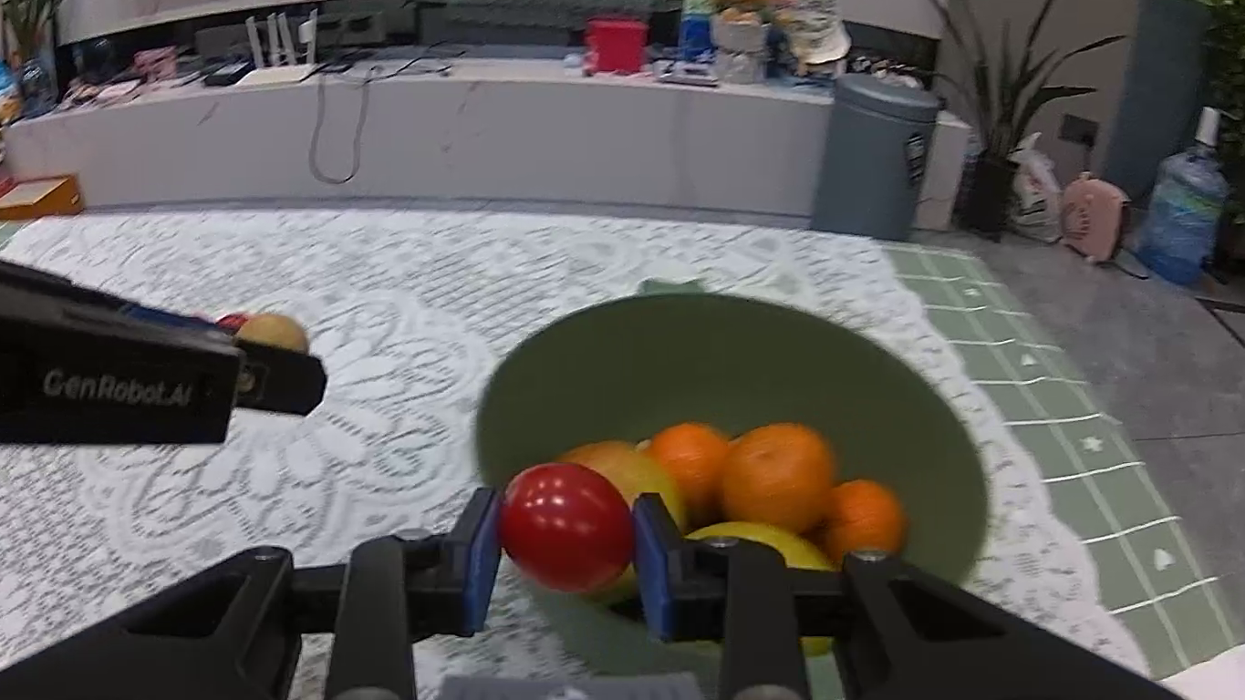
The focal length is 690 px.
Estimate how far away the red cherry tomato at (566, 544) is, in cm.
14.0
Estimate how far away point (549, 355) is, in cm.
29.9
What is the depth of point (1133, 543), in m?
0.281
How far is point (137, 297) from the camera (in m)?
0.470
